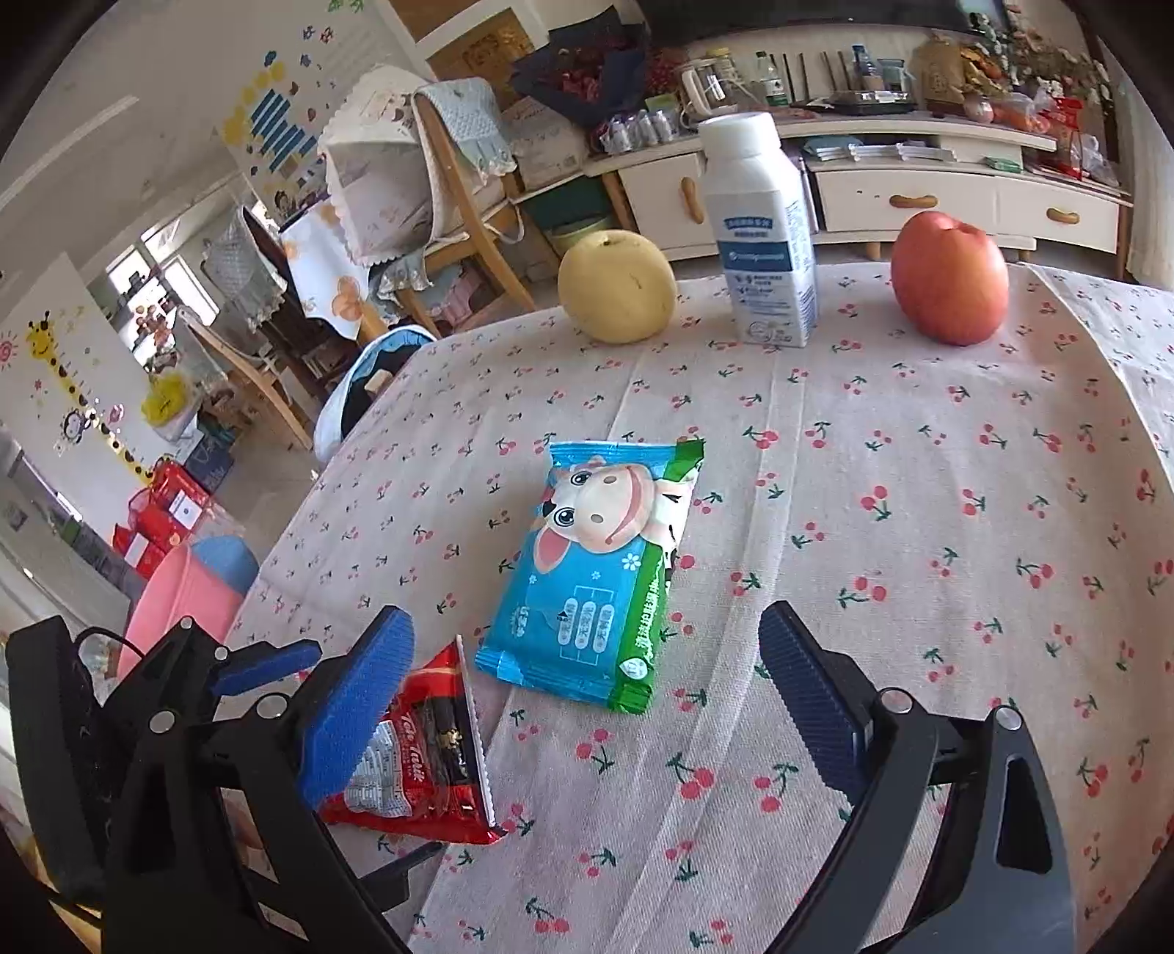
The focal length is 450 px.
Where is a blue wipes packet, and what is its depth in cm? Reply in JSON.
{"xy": [580, 614], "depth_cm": 16.4}
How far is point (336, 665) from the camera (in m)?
0.08
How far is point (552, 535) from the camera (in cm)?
18.5
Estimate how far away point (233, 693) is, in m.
0.13
